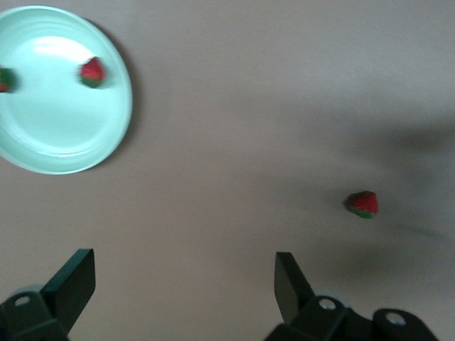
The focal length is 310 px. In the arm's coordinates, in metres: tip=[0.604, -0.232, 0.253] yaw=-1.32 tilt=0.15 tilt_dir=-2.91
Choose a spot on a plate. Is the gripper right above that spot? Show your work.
Plate: at (46, 149)
Where the gripper would land: (197, 153)
Offset right in the image: about -0.197 m
Offset up in the image: about 0.009 m
Image right, in the arm's axes = (cos(yaw), sin(yaw)) = (cos(-1.32), sin(-1.32)) = (0.248, -0.969)
Image up, in the arm's axes = (-sin(yaw), cos(yaw)) = (0.969, 0.248)
Move = offset right * image right + offset up * image up = -0.197 * (0.248, -0.969) + 0.009 * (0.969, 0.248) = (-0.040, 0.193) m
Target = tip + move = (0.604, -0.232) + (-0.040, 0.193) = (0.564, -0.039) m
Distance to move = sqrt((-0.040)^2 + 0.193^2) = 0.197 m
Lined up (within 0.02 m)? 0.197 >= 0.02, so no
